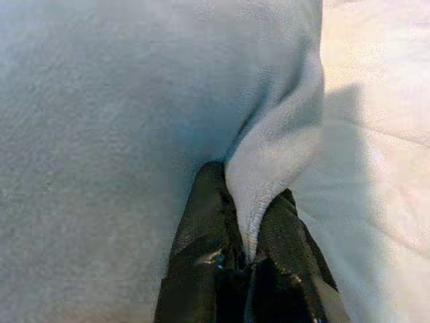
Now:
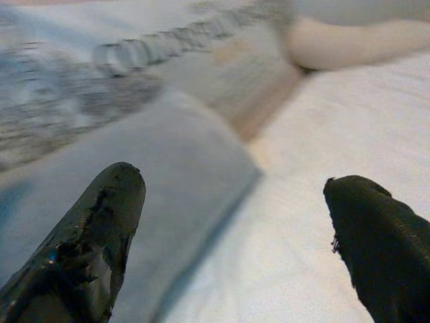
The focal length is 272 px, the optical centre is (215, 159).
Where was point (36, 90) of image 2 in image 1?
out of view
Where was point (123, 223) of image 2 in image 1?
on the gripper
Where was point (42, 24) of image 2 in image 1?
out of view
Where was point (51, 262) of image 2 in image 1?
on the gripper
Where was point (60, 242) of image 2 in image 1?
on the gripper
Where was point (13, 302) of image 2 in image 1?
on the gripper
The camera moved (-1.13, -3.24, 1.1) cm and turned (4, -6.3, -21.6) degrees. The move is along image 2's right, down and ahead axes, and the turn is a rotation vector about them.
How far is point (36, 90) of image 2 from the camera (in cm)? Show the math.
Same point in image 1: out of view, so can't triangulate
Estimated depth: about 35.5 cm
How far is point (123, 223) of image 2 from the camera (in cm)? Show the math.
Same point in image 1: it moves with the camera, so can't triangulate
Estimated depth: about 7.9 cm
